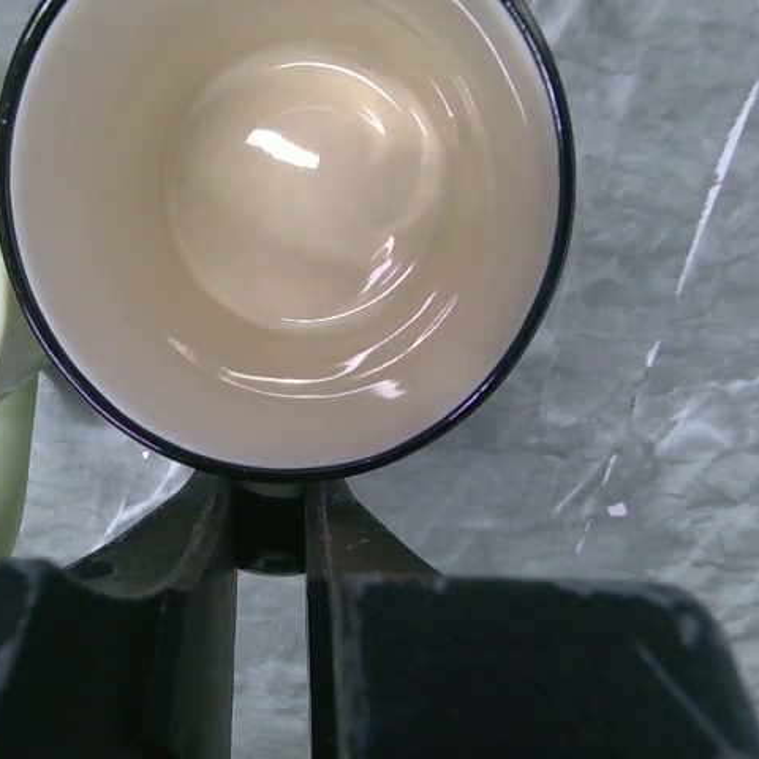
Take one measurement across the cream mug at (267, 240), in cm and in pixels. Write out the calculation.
True size ≈ 8.7 cm
Edges: (0, 240), (568, 240)
Apparent size = 568 − 0 = 568 px
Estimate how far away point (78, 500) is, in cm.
21.1
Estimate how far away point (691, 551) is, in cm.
22.2
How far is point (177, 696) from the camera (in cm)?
6.3
